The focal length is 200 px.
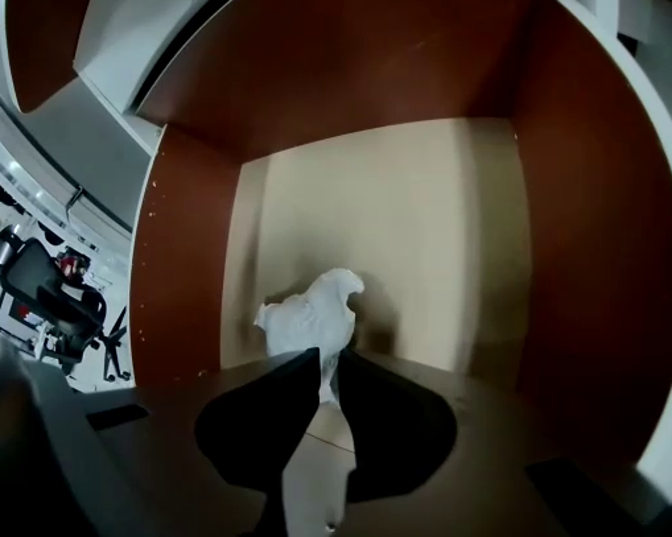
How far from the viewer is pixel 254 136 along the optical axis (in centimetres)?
16.1

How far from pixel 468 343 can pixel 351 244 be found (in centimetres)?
12.1

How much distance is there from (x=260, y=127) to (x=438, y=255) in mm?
191

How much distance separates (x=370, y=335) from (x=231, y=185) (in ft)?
0.735

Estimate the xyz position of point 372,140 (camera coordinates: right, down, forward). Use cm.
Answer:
(3.5, -11.8, 15.9)

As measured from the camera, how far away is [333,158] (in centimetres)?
17.5

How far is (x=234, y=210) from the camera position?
216mm

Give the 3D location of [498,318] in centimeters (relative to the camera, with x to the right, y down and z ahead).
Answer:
(11.9, 3.9, 12.3)

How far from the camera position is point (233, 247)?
0.216 m

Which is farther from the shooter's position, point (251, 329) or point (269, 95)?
point (251, 329)

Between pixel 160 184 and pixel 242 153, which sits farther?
pixel 242 153

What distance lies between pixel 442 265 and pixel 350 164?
0.121 meters

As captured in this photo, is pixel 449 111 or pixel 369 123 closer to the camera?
pixel 449 111

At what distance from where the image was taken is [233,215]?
0.217 meters

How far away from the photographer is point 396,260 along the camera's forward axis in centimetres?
15.4

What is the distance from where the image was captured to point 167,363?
156mm

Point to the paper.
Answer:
[312,314]

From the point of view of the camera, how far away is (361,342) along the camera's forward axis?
0.161 meters
